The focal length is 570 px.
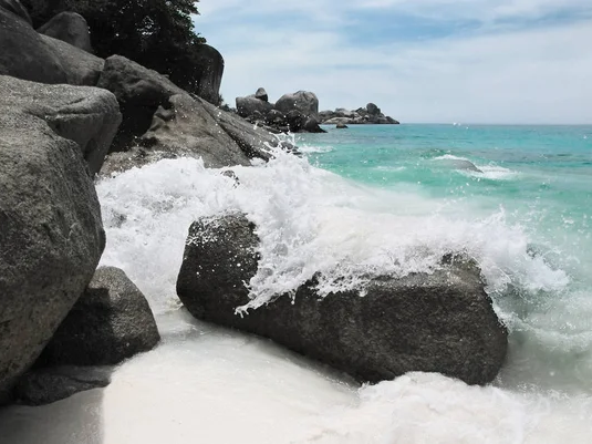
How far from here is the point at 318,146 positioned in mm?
23098

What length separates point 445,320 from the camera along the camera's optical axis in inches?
120

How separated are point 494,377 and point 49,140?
2522mm

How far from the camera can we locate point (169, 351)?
3.13 metres

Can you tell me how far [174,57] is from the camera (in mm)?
17997

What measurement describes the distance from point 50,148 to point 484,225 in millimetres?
2521

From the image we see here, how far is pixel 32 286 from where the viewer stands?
82.5 inches

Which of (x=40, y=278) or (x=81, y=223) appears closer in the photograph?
(x=40, y=278)

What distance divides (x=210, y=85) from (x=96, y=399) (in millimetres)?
18523

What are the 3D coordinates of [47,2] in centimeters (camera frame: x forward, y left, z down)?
(1670, 728, -641)

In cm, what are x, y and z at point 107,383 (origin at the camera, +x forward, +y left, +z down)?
(273, 90, 77)

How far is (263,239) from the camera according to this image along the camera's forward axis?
3614mm

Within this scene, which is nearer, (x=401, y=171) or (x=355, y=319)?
(x=355, y=319)

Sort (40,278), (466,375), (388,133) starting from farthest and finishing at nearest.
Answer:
1. (388,133)
2. (466,375)
3. (40,278)

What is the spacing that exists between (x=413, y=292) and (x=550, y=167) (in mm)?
13140

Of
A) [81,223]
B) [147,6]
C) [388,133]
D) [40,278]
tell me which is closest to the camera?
[40,278]

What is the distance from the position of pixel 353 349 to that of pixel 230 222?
1148 mm

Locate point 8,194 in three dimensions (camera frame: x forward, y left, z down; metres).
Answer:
(2.06, 1.04, -0.10)

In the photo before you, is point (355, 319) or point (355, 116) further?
point (355, 116)

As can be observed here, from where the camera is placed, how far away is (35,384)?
8.58ft

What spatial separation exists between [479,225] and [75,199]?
2.35 m

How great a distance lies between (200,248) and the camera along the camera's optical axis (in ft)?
11.9

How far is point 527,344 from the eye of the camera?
136 inches
